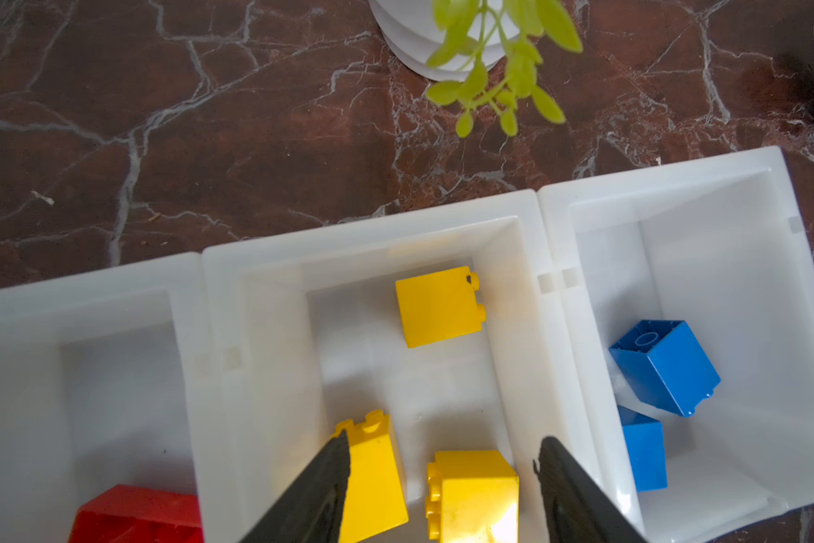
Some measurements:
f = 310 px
- With pixel x growing to the right, is the x of the blue lego located at (660, 356) minus the x of the yellow brick located at (375, 511) positive or negative?
- Positive.
- Would a gripper moving from the blue lego located at (660, 356) to the yellow lego located at (471, 478) need to go leftward in the frame?
- Yes.
- To drag a selection box from the center of the blue lego located at (660, 356) to the center of the yellow lego located at (471, 478) in top-origin pixel coordinates, would the y displacement be negative or positive?
- Positive.
